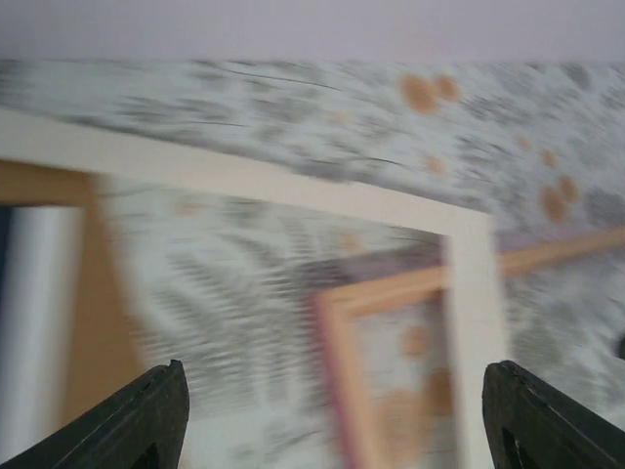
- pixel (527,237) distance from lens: 0.377 metres
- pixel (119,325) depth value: 0.207 metres
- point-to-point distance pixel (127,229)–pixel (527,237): 0.331 metres
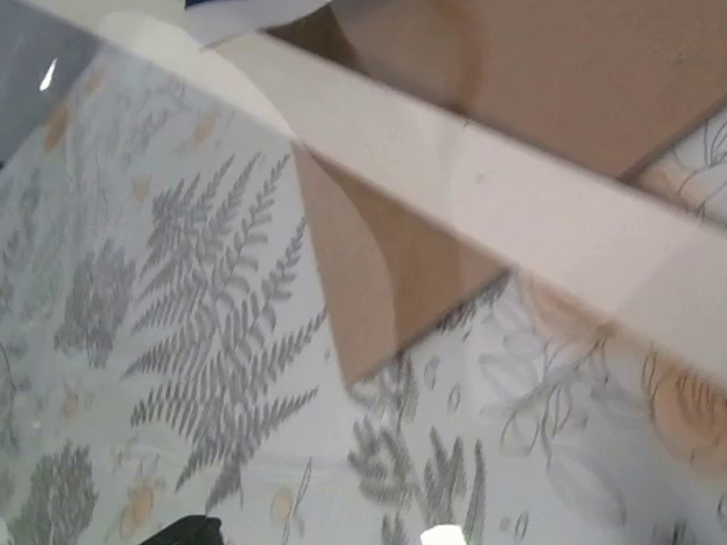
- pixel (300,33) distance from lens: 0.272 metres
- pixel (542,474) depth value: 0.134 metres
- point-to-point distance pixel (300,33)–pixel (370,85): 0.059 metres
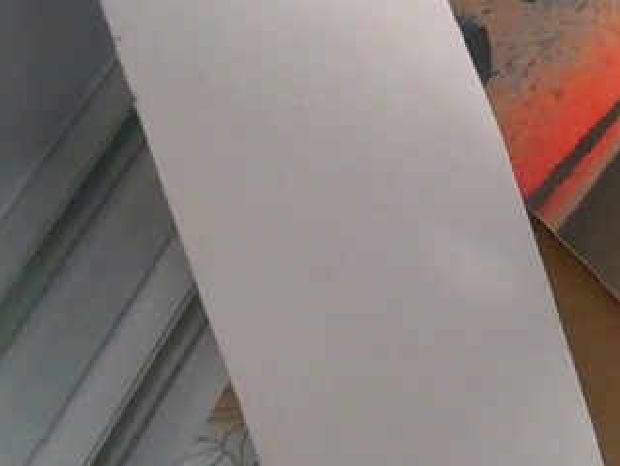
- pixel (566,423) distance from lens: 0.127 metres
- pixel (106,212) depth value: 0.162 metres
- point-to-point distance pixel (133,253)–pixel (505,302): 0.071 metres
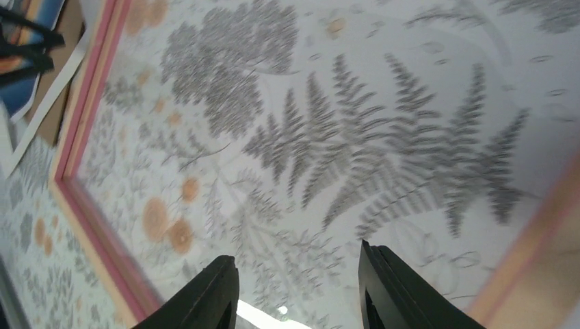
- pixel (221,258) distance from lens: 0.085 metres
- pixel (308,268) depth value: 0.173 metres
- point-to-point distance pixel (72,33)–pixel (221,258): 0.470 metres
